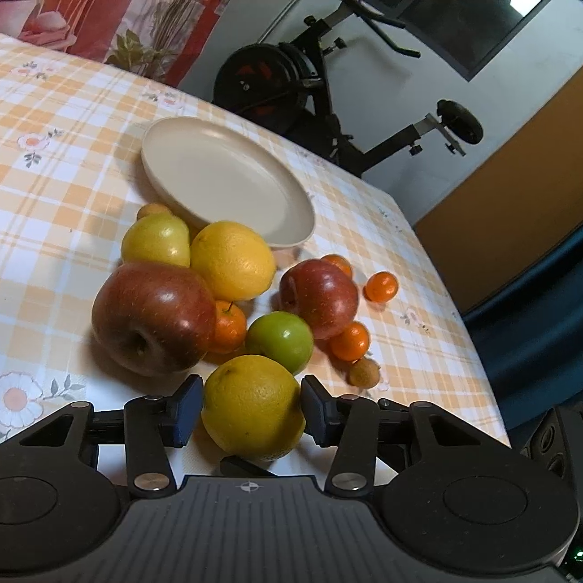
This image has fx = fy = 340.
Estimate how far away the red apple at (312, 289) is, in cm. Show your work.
True size ≈ 6.0 cm
Opposite edges: (289, 269), (349, 323)
Apparent size = √((349 − 289)² + (323 − 269)²) = 81 px
Depth = focal length × true size ÷ apparent size = 340 × 6.0 ÷ 81 = 25.2 cm
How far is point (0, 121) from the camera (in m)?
0.215
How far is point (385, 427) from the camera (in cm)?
9.4
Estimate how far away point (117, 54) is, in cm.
62.1
